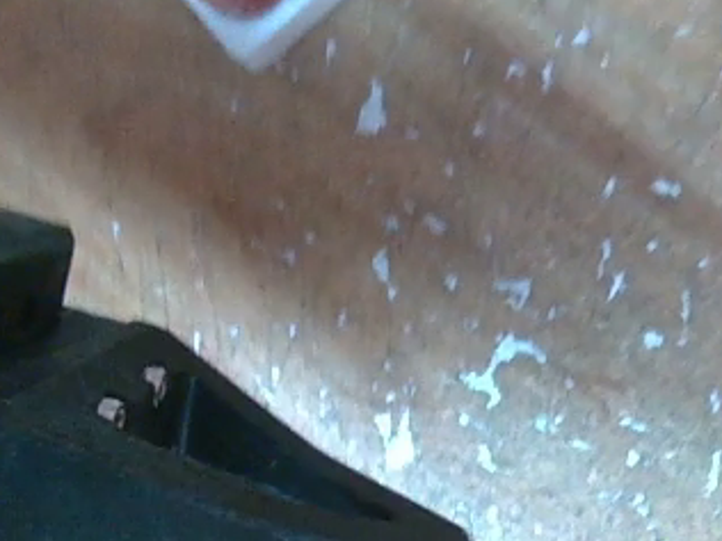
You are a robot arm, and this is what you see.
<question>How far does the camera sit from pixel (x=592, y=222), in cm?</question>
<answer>28.7</answer>
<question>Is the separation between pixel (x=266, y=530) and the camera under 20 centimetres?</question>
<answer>Yes.</answer>
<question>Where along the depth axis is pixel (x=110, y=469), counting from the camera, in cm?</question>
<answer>12.5</answer>
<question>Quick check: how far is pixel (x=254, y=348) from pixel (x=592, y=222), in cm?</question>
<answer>12.3</answer>
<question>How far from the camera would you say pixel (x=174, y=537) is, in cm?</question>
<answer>12.8</answer>
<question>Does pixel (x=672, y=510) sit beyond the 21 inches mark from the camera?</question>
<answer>No.</answer>
